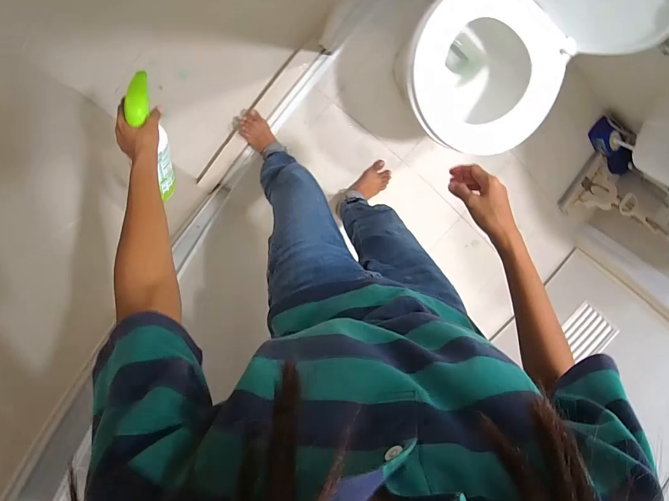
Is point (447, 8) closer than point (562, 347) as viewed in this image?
No

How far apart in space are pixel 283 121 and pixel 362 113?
0.798ft

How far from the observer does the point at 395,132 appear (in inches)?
45.73

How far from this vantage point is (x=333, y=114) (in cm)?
113.8

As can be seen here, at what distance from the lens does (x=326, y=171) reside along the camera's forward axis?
1.196 meters

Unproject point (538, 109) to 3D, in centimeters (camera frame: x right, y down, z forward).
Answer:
(48.6, -31.7, 76.8)

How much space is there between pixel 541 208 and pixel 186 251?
1194 millimetres

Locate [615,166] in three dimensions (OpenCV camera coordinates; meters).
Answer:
(1.065, -0.290, 1.139)

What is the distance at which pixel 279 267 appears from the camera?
59.6 cm

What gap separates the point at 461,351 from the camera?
0.917ft

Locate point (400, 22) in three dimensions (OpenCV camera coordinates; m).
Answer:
(0.215, -0.665, 0.989)

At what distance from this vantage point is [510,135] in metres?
0.795

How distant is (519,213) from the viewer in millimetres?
1294

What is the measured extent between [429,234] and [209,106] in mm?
815

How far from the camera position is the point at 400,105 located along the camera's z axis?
44.78 inches

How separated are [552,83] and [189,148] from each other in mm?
1058

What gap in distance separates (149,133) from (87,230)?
0.273 m

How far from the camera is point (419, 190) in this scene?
1.215 meters

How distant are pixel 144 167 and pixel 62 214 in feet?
0.996
